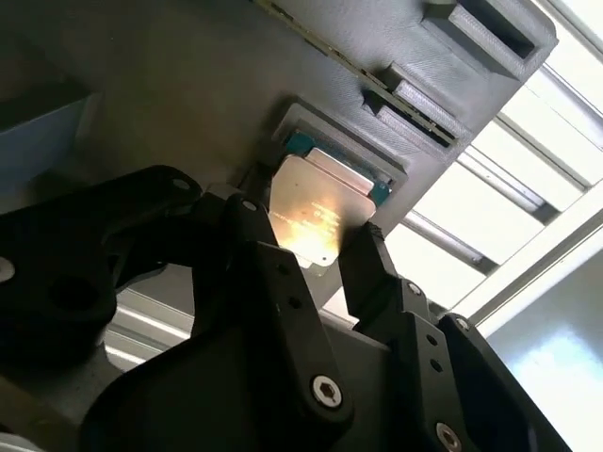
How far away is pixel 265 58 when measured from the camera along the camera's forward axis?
14.3 cm

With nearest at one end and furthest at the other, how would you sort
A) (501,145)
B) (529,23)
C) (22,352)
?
1. (22,352)
2. (529,23)
3. (501,145)

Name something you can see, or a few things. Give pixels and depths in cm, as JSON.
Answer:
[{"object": "fixture plate", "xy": [187, 75], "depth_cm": 14.6}]

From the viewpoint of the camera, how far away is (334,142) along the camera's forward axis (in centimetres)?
14.1

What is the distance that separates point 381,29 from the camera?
5.41 inches

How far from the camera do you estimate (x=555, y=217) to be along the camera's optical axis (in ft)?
0.620

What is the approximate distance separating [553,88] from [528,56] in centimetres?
4.7

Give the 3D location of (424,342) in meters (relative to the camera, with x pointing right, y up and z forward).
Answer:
(0.029, -0.028, 0.088)

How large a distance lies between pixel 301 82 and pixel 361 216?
0.192ft

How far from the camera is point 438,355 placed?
87mm

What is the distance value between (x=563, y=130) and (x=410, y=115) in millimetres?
85

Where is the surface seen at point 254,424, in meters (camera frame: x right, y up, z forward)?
(-0.008, -0.033, 0.061)

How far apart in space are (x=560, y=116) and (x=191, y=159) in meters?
0.163

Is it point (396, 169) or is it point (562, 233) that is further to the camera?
point (562, 233)

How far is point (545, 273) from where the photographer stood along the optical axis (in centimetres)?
20.4

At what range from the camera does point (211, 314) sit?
0.094 meters

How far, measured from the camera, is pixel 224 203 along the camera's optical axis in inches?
4.59

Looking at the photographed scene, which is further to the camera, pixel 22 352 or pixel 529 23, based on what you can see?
pixel 529 23
